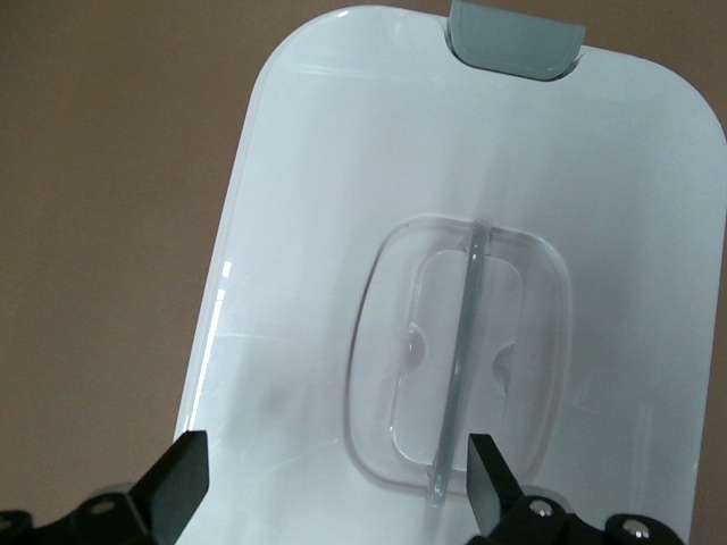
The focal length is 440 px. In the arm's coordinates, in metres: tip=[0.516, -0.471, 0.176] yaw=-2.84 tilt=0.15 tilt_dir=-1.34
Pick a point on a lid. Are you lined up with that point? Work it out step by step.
Lid: at (460, 249)
Spot straight below the gripper: (343, 420)
Error right in the image ~ 0.056 m
Error up in the image ~ 0.077 m
Image right, in the arm's axes = (cos(yaw), sin(yaw)) = (cos(-2.84), sin(-2.84)) = (-0.955, -0.297)
Image up, in the arm's axes = (-sin(yaw), cos(yaw)) = (0.297, -0.955)
Move = error right * image right + error up * image up = 0.056 * (-0.955, -0.297) + 0.077 * (0.297, -0.955) = (-0.031, -0.090) m
New position = tip + move = (0.516, -0.471) + (-0.031, -0.090) = (0.485, -0.561) m
Distance to move = sqrt((-0.031)**2 + (-0.090)**2) = 0.095 m
Lined up (within 0.02 m)? 0.095 >= 0.02, so no
